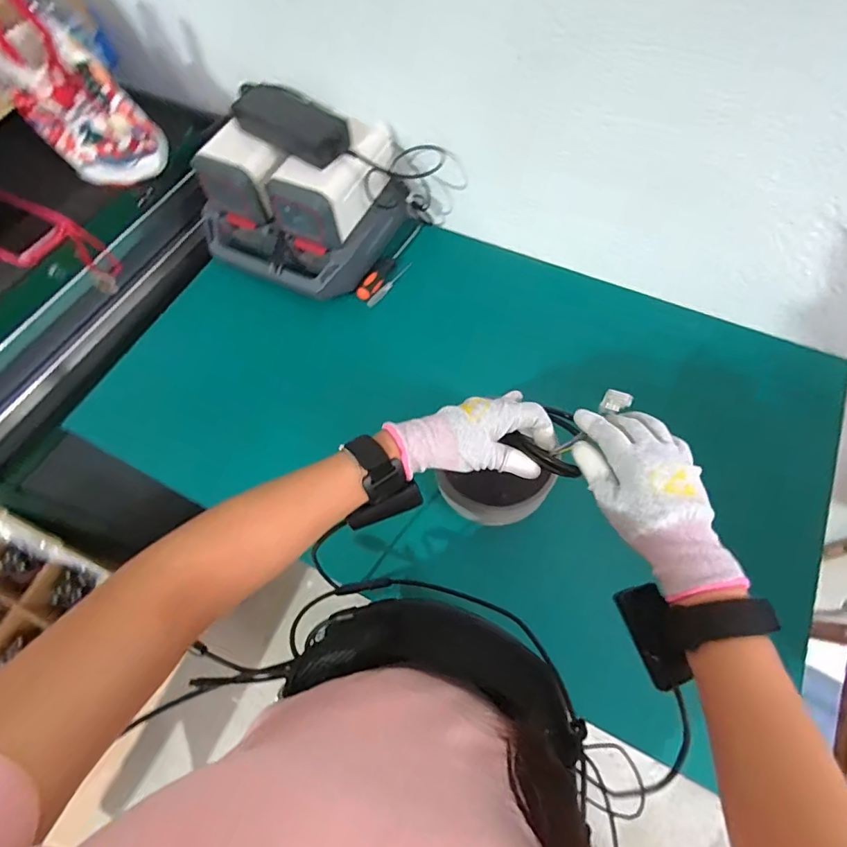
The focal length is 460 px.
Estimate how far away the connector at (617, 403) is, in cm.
40.1
